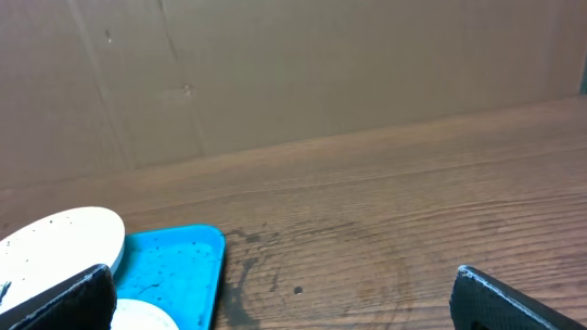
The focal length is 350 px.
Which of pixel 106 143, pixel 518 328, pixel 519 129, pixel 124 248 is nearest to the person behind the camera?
pixel 518 328

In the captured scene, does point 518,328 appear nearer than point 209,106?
Yes

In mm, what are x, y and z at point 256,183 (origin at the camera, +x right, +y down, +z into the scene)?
(-55, 28, 521)

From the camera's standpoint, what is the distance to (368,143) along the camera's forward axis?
1.883 feet

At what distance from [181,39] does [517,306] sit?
1.888ft

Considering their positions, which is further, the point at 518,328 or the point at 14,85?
the point at 14,85

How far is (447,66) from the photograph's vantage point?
1.887 feet

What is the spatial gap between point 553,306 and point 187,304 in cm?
30.4

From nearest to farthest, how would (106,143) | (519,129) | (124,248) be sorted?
(124,248), (519,129), (106,143)

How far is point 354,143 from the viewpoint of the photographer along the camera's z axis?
582mm

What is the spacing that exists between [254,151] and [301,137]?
3.40 inches

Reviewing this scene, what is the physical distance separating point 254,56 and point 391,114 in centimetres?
25.2

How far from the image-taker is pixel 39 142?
627mm

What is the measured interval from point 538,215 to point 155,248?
1.373 feet

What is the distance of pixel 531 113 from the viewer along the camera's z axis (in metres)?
0.575

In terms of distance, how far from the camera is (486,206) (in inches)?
15.40

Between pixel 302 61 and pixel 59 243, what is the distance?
1.406 feet

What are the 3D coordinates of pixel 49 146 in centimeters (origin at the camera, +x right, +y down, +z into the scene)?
(-45.2, -3.5, 62.9)

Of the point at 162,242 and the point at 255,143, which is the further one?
the point at 255,143

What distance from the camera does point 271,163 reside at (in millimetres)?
572

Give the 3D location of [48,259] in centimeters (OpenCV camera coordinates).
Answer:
(-29.3, 11.3, 41.0)

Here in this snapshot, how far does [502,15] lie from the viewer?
1.774 feet

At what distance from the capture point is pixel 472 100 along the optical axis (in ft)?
1.974
